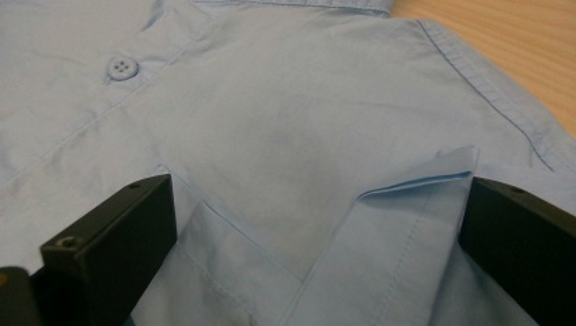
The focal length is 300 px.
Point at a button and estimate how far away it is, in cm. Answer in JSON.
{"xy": [124, 65], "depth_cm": 11.6}
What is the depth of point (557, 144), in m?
0.09
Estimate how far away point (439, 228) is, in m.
0.08
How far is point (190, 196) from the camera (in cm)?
8.9
